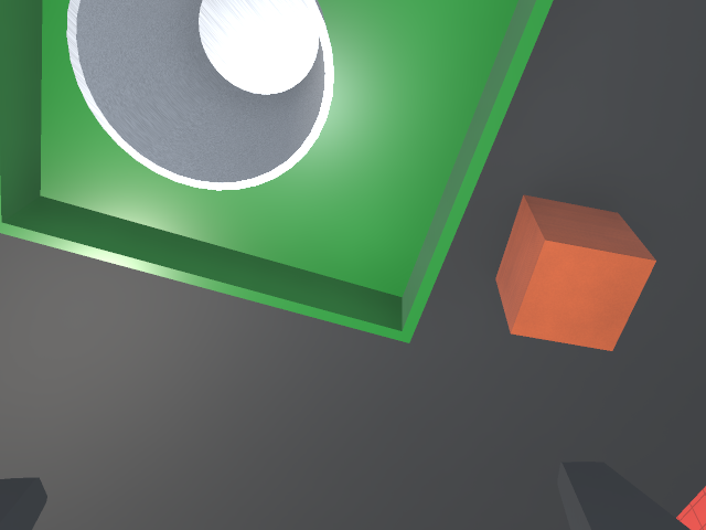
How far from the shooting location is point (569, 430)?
0.383 m

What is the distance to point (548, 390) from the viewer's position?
1.205 ft

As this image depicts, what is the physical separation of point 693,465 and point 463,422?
0.569 feet

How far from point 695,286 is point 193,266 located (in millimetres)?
288

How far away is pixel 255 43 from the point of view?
0.269 metres

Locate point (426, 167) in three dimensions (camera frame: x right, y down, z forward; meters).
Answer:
(0.039, -0.052, 0.295)

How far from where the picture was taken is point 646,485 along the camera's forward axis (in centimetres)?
40.5

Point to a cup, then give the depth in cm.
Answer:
(205, 83), 26.4 cm

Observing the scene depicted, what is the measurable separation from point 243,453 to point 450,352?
17.4 cm

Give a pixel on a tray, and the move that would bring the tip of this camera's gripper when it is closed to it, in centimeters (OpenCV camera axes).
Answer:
(299, 225), offset (-2.2, -5.6, 22.7)

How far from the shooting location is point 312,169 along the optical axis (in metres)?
0.302

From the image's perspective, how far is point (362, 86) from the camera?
278mm

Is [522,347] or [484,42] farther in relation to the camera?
[522,347]

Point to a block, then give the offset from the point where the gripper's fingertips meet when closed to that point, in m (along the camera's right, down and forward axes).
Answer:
(571,273), offset (0.112, -0.031, 0.170)

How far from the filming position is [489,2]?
0.254m

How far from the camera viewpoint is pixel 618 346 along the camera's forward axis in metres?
0.345

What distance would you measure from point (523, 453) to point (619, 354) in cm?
10.3

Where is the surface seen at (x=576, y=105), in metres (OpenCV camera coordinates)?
(0.112, -0.080, 0.276)
